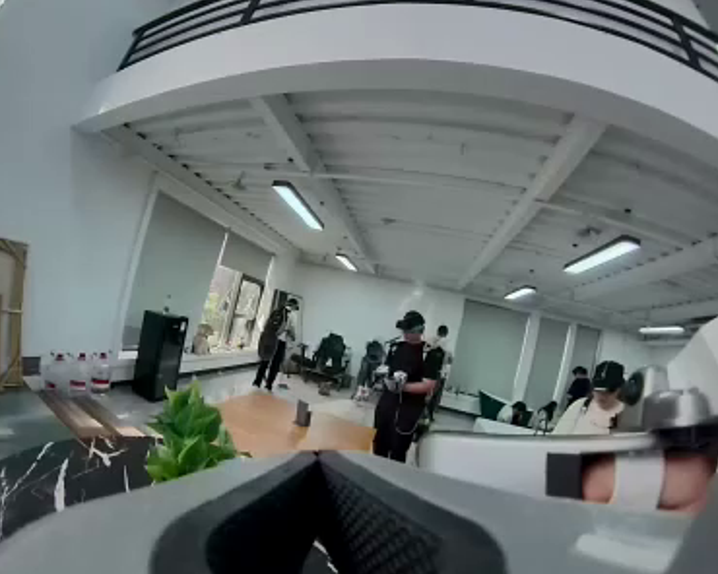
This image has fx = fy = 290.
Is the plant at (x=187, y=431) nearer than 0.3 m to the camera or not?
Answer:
no
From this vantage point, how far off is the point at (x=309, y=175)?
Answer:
It's 2.50 m away.
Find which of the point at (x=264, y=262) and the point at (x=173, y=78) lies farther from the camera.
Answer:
The point at (x=264, y=262) is the farther one.
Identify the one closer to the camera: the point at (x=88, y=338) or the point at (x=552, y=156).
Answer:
Closer: the point at (x=552, y=156)
